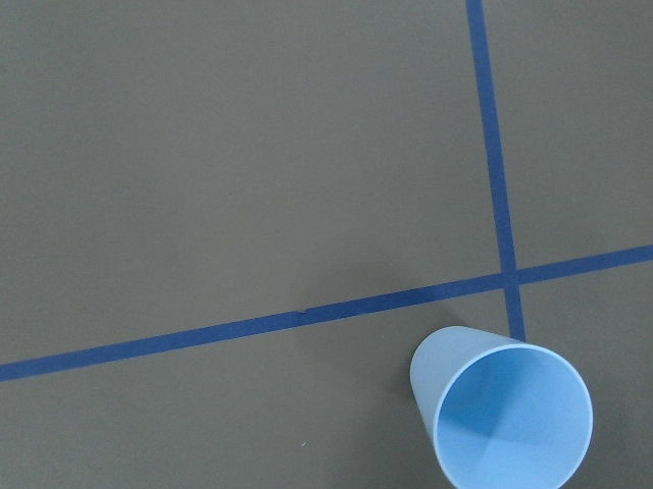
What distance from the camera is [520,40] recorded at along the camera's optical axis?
293mm

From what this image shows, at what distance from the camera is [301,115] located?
28.5cm

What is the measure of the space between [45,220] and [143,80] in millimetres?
100

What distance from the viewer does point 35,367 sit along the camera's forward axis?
283 mm

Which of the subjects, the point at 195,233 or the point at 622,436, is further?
the point at 622,436

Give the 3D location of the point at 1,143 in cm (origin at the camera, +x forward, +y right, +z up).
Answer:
(27.2, -18.8, 6.0)

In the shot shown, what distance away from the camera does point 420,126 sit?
29.2 centimetres

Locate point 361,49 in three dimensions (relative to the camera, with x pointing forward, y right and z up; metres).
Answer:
(0.286, 0.021, 0.119)

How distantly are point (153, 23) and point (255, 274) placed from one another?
0.16m

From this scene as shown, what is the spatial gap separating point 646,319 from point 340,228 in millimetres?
214

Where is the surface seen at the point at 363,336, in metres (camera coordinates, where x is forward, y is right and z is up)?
(0.299, 0.024, -0.057)

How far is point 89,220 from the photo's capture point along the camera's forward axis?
11.01 inches

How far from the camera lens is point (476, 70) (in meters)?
0.29

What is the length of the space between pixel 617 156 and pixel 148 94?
295mm

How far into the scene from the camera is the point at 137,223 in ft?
0.93

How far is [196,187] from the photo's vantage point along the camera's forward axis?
28.3 centimetres

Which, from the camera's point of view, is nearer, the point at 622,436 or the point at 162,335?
the point at 162,335

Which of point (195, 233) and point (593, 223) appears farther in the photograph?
point (593, 223)

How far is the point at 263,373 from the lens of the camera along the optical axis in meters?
0.30

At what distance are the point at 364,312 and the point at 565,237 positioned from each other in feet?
0.46

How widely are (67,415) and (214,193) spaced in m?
0.16
